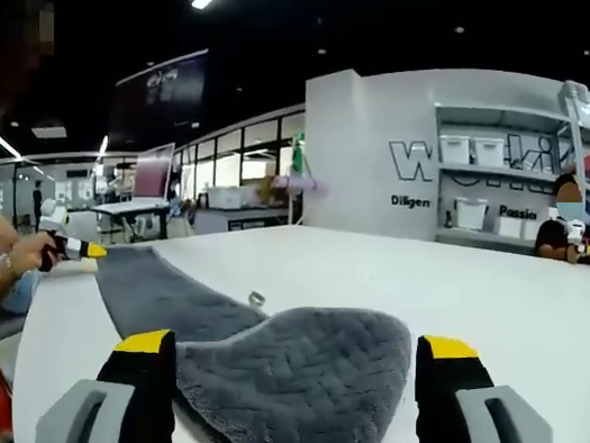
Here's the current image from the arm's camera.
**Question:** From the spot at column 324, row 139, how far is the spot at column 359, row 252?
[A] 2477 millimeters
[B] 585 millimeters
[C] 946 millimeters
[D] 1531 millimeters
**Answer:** A

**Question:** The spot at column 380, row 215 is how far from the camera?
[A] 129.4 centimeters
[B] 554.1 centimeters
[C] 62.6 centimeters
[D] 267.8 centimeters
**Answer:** D

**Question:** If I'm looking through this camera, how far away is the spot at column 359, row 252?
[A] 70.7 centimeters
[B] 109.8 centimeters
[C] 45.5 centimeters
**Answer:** A

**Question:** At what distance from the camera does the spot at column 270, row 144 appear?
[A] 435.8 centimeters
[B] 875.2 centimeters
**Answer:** A

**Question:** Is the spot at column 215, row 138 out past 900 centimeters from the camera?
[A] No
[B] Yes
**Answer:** A

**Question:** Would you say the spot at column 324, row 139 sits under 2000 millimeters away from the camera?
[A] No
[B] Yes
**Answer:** A

